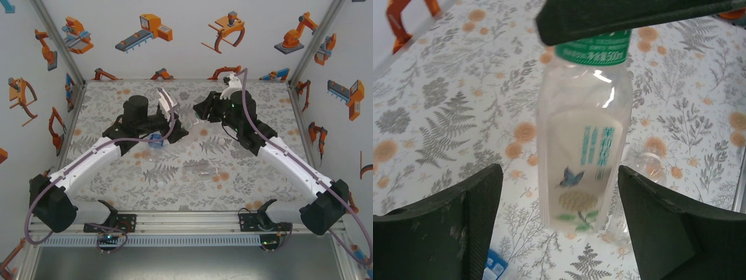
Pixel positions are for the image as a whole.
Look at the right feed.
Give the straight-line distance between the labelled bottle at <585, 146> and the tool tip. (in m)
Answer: 0.025
